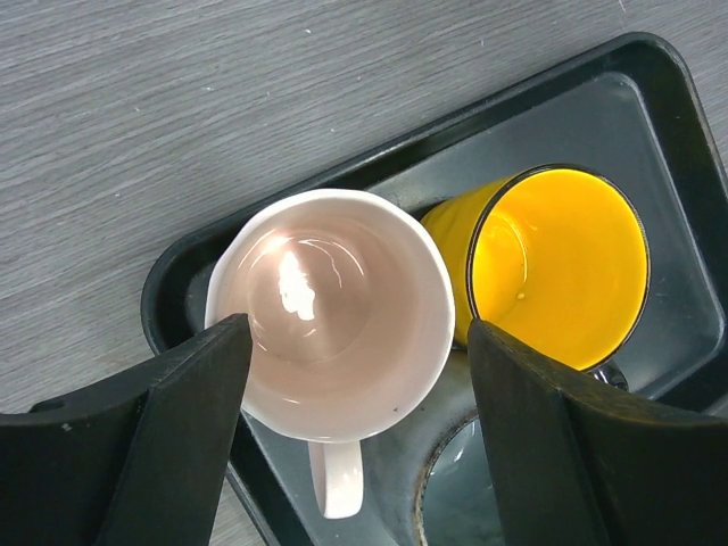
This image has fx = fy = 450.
[request] How far ahead of the fingertips, in the direction they point, is the yellow cup at x=557, y=266?
[A] 7.3 cm
[B] 12.3 cm
[reply] [A]
[request] Give me the fingertip distance to the pink cup at x=336, y=312.
[A] 8.6 cm
[B] 5.8 cm
[C] 3.9 cm
[D] 2.6 cm
[reply] [B]
[request] Camera distance of the black tray at x=637, y=101?
[A] 13.3 cm
[B] 28.9 cm
[reply] [B]
[request] can u tell if the yellow cup at x=557, y=266 is left or right of gripper
[A] left
[B] right
[reply] [B]
